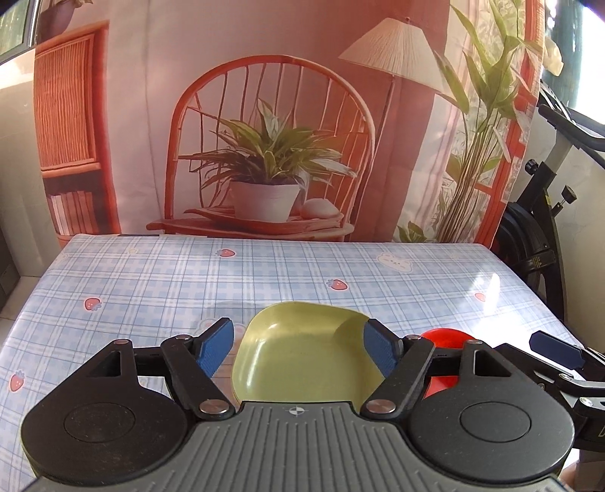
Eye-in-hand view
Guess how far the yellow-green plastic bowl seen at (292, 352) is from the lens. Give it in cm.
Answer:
approx. 28.8 cm
